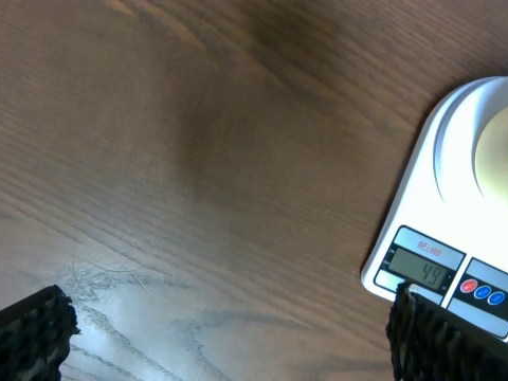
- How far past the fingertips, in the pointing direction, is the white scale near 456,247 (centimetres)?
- 16.6 centimetres in the pointing direction.
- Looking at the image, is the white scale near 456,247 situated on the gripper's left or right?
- Should be right.
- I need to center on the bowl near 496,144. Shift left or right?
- My answer: right.
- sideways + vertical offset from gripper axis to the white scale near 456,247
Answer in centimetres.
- It's 18.7 centimetres right and 9.6 centimetres down.
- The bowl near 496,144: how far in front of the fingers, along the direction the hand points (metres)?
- Estimated 0.162 metres.
